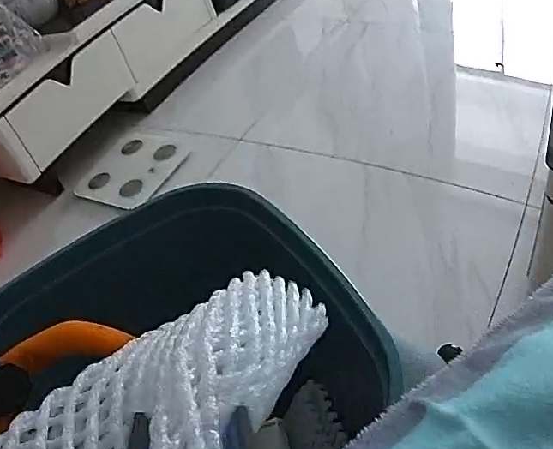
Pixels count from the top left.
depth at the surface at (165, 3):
64.3in.
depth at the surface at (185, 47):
69.1in.
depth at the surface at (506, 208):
43.8in.
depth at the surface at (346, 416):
10.1in.
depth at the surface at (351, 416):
9.9in.
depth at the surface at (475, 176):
47.4in.
